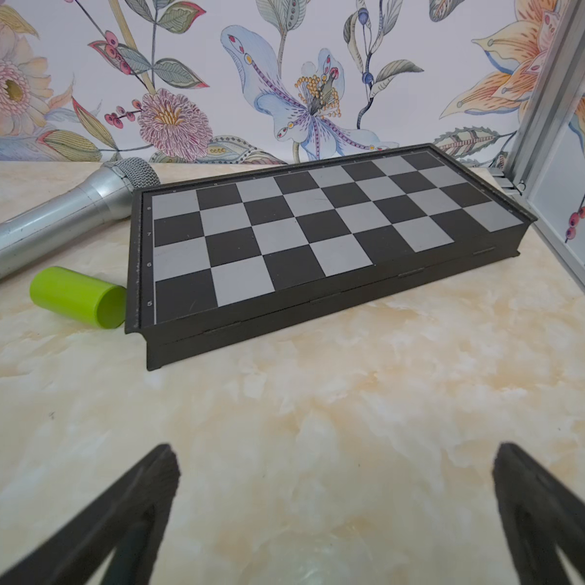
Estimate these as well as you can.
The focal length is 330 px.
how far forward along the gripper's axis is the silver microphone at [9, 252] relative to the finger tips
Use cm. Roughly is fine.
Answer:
17 centimeters
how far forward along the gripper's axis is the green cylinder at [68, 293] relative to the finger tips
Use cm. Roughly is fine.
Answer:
13 centimeters
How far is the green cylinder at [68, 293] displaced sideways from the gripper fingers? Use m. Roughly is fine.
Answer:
left 0.18 meters
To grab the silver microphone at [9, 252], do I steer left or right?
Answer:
left
